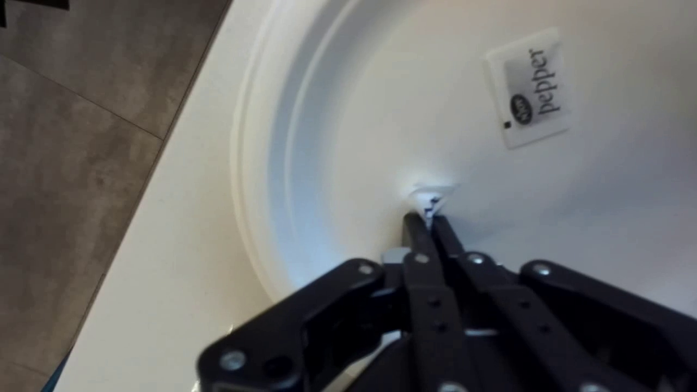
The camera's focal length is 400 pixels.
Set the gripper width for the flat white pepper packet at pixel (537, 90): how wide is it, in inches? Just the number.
1.0
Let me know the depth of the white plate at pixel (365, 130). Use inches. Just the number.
6.1
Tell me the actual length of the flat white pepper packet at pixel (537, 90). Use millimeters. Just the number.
39
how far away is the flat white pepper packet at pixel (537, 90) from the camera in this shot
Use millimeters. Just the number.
150
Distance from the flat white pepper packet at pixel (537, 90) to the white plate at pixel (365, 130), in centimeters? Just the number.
6.6
